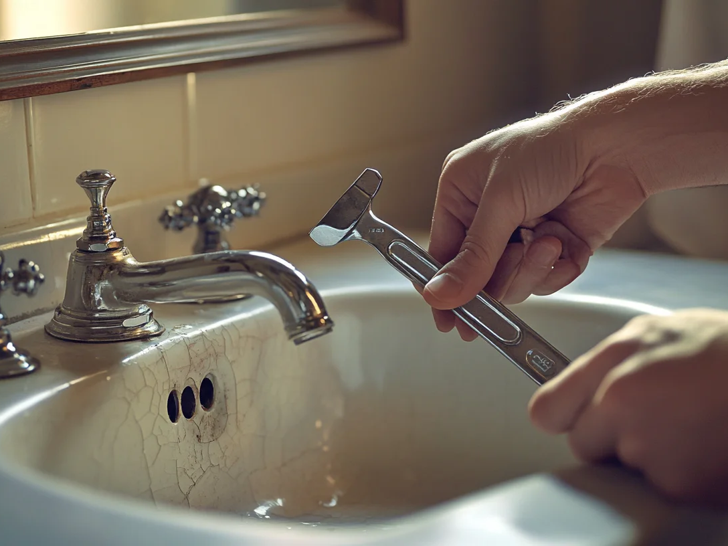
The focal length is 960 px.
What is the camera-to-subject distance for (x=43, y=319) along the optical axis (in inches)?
26.3

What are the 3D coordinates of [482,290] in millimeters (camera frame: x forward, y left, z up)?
(605, -74, -11)

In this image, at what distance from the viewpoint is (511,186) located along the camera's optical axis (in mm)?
636

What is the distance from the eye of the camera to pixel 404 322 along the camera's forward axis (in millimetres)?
756

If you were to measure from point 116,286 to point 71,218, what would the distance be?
12 cm

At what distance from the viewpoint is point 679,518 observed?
0.40 m

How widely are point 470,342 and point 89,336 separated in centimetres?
29

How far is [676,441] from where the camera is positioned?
1.33ft

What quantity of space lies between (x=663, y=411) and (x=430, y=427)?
35 cm

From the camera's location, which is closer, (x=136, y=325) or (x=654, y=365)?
(x=654, y=365)

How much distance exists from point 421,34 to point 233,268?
0.56 meters

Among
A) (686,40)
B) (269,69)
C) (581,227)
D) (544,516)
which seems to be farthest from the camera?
(686,40)

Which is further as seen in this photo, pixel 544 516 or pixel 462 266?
pixel 462 266

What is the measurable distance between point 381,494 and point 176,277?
0.25 meters

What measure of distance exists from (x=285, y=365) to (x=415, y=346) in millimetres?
110

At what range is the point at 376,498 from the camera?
712 mm

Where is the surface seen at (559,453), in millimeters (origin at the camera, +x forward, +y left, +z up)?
(697, -141, -131)

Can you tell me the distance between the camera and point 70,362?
0.58m

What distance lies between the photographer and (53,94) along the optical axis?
0.65m

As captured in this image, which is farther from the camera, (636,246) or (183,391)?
(636,246)

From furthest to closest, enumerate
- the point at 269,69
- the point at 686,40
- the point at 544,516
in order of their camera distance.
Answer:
the point at 686,40, the point at 269,69, the point at 544,516

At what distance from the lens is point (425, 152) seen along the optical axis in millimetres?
1079

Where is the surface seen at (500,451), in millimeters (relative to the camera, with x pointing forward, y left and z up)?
(724, -103, -135)
